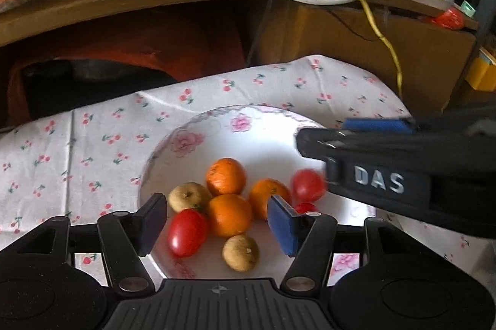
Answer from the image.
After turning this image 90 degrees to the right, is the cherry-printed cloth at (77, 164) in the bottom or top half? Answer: top
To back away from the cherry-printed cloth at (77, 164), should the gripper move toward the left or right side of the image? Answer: right
